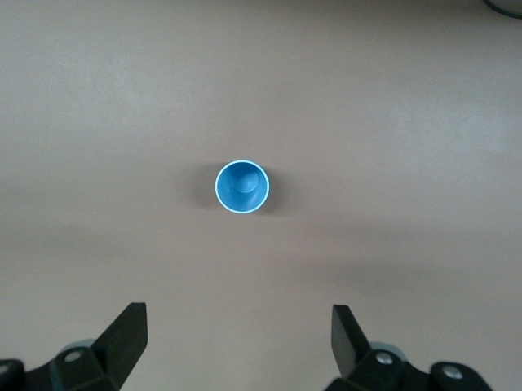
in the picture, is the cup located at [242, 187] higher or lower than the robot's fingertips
Higher.
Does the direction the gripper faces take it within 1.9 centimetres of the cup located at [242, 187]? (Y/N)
N.
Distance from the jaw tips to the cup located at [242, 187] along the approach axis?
40.6 centimetres.
